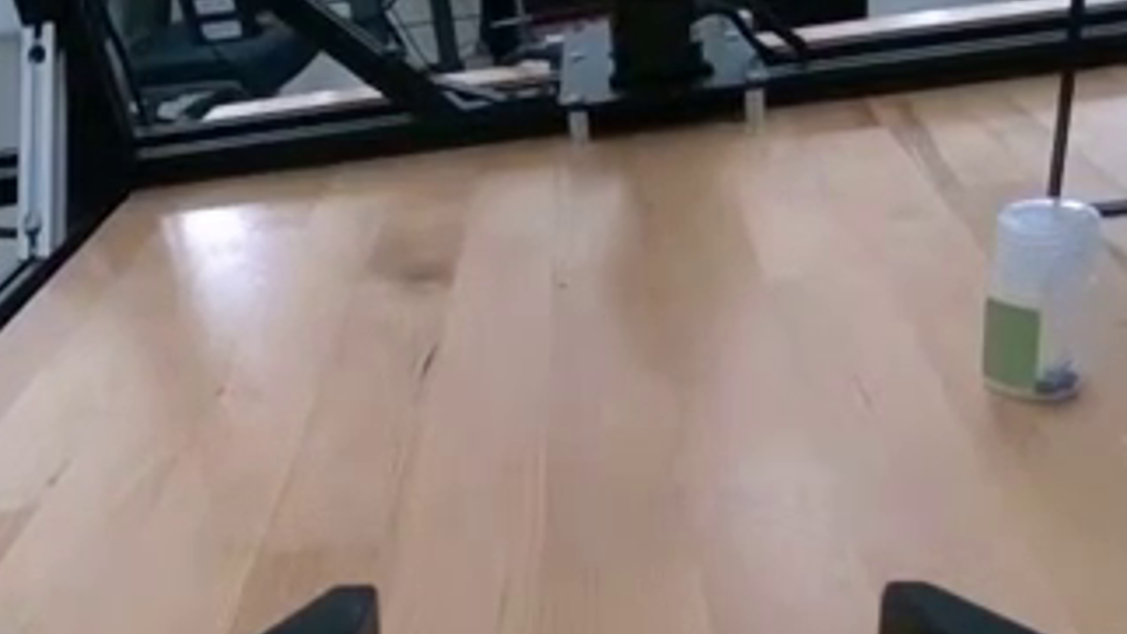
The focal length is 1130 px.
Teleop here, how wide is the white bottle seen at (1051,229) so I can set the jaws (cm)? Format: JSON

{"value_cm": 3.2}

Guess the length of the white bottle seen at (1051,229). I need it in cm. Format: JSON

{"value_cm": 6.5}

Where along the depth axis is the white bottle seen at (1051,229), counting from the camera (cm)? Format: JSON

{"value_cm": 36.1}

